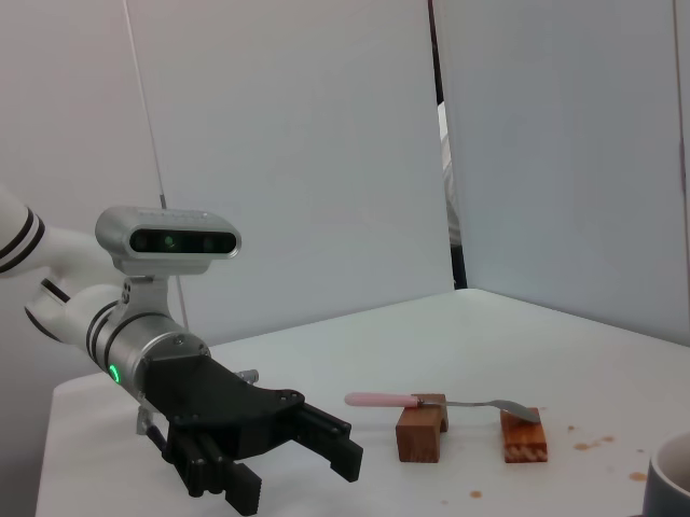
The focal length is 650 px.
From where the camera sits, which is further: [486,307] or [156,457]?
[486,307]

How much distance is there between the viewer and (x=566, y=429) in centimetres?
51.5

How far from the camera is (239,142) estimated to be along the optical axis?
85.1 centimetres

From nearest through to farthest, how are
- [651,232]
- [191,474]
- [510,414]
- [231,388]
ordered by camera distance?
[191,474]
[231,388]
[510,414]
[651,232]

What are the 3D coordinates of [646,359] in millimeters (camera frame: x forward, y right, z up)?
(639, 285, -96)

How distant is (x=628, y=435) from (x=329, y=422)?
23.8 cm

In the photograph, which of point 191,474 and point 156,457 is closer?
point 191,474

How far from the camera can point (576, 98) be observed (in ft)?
2.373

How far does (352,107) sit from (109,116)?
1.030ft

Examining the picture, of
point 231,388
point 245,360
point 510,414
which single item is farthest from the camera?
point 245,360

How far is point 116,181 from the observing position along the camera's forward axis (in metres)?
0.805

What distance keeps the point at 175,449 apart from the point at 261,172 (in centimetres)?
54.4

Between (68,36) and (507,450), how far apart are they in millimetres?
662

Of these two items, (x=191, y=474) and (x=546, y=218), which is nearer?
(x=191, y=474)

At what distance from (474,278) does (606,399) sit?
1.467ft

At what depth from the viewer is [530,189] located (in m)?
0.827

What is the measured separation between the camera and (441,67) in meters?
0.947

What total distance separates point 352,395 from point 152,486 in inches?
6.62

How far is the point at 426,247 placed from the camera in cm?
97.7

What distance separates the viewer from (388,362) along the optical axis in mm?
716

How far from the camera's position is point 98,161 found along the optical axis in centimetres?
79.4

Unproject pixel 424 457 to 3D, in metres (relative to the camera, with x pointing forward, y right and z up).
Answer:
(0.489, 0.054, -0.147)

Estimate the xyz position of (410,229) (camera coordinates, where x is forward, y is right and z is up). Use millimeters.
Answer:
(963, 86, 44)
